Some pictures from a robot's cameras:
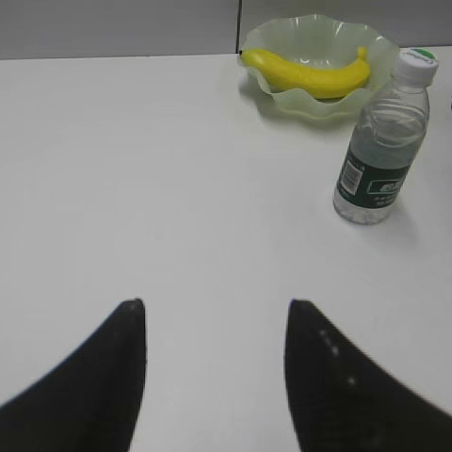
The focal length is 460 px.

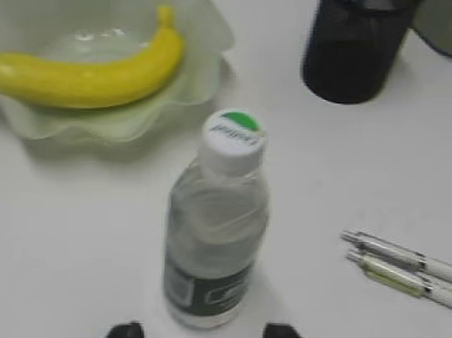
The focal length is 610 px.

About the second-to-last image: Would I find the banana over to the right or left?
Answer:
right
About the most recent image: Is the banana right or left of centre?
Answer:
left
